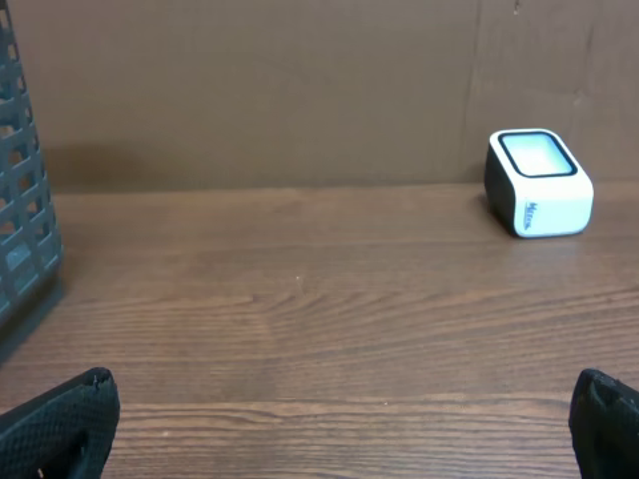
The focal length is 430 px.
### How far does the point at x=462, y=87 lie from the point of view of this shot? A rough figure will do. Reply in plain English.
Roughly 558 millimetres.

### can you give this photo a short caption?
small white gadget on a wooden table

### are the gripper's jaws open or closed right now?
the jaws are wide open with nothing between them.

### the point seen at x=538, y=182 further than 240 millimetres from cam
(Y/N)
Y

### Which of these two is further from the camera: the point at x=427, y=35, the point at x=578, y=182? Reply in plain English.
The point at x=427, y=35 is further away.

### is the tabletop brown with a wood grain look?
yes, it is

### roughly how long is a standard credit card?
about 8.6 cm

